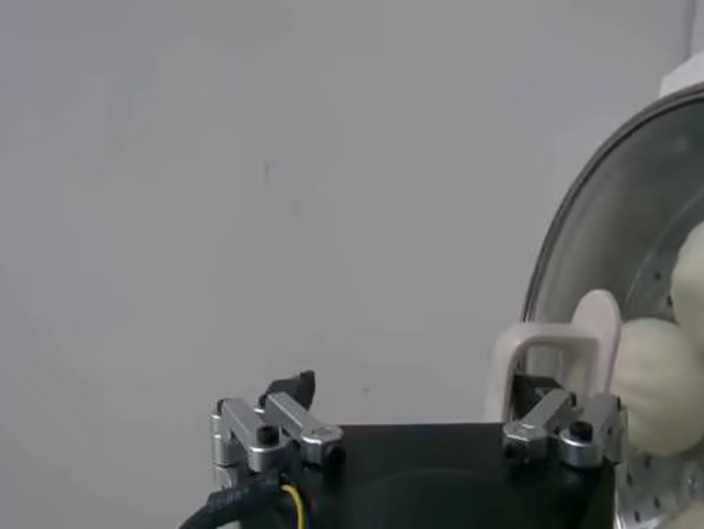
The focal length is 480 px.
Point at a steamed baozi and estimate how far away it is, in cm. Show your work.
Location: (663, 375)
Opposite edges: (662, 321), (662, 454)
Span in pixels = 454 - 321 = 133 px
Actual span ≈ 7.7 cm
Distance from the camera = focal length × actual span / span in pixels = 480 × 7.7 / 133 = 27.8 cm
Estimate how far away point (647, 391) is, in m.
0.268
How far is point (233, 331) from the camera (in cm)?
52.0
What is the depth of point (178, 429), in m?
0.515
